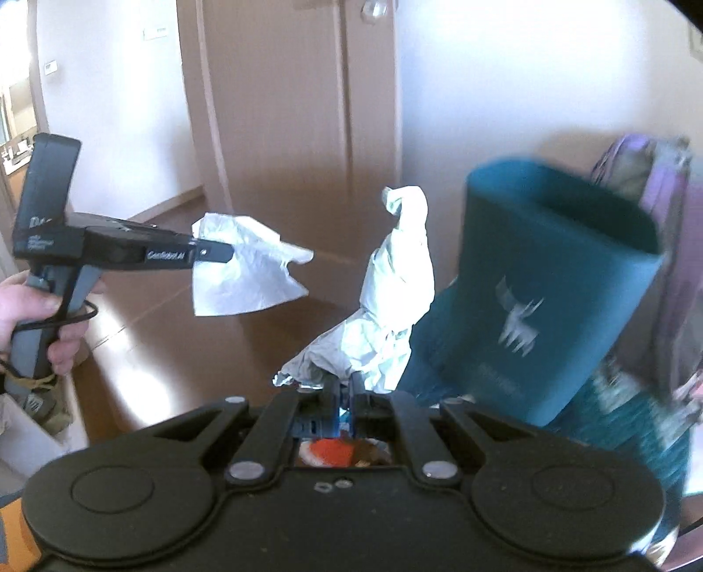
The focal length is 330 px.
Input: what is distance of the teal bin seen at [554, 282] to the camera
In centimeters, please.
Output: 23.9
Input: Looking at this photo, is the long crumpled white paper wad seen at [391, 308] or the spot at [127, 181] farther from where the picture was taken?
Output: spot at [127, 181]
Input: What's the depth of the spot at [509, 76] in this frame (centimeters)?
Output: 51.5
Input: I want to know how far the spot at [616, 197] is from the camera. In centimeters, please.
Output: 30.4
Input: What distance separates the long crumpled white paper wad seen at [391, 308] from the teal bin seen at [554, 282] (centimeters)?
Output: 18.8
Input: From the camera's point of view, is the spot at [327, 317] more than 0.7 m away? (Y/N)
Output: Y
